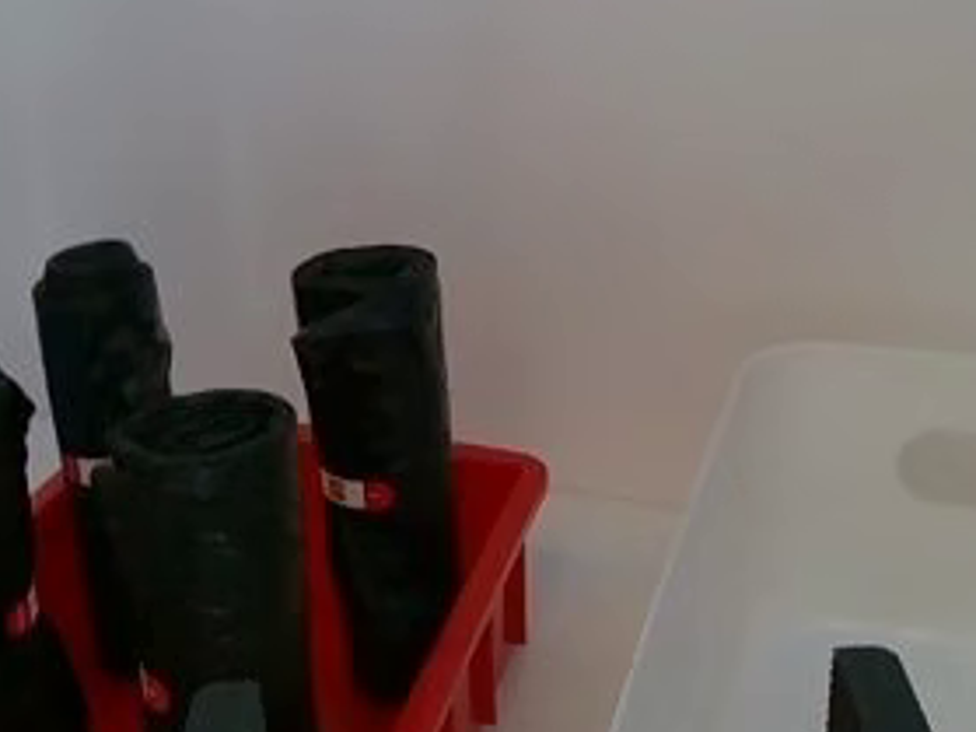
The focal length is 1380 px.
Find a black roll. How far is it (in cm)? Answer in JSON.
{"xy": [369, 302], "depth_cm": 42.7}
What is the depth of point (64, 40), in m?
0.618
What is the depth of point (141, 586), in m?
0.342
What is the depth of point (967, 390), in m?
0.490
